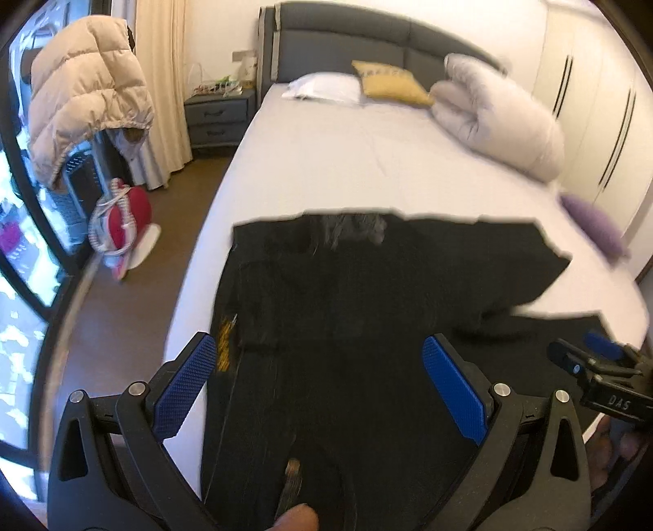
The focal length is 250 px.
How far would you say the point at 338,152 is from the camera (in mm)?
649

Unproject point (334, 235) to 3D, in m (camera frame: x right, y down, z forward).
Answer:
(0.025, -0.056, 0.396)

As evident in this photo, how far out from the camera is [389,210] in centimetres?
46.7

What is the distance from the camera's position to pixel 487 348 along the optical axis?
285 millimetres

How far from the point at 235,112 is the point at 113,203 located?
97.2cm

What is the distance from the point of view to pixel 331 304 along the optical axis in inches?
12.29

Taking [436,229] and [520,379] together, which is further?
[436,229]

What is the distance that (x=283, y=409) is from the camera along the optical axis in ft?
0.73

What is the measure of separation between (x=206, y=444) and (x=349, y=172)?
57.6 cm

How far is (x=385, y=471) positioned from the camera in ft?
0.62

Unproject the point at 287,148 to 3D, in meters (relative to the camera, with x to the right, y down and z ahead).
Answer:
(-0.085, -0.334, 0.637)

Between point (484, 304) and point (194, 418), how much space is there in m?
0.41

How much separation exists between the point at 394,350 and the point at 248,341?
165 millimetres

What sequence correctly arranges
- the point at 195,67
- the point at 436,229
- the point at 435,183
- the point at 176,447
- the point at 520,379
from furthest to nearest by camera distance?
the point at 195,67
the point at 435,183
the point at 436,229
the point at 520,379
the point at 176,447

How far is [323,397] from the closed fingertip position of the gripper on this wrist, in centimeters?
14.0

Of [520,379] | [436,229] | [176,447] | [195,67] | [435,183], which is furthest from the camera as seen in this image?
[195,67]

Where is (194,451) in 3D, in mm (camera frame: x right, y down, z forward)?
(-123, 178, 185)

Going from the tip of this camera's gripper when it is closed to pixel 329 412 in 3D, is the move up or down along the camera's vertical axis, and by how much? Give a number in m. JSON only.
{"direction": "down", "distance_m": 0.105}

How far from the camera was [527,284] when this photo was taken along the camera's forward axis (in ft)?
1.24

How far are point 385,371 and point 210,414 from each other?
0.19m

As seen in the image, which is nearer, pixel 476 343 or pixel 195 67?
pixel 476 343

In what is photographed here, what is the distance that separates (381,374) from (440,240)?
0.28 metres

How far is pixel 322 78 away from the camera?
1.23 meters

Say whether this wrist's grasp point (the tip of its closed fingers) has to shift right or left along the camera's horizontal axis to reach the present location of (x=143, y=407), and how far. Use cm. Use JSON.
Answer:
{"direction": "left", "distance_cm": 5.5}

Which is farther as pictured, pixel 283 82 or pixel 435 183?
pixel 283 82

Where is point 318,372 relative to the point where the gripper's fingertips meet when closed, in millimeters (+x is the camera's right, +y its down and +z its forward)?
(1, 71, 123)

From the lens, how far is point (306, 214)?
42.3 centimetres
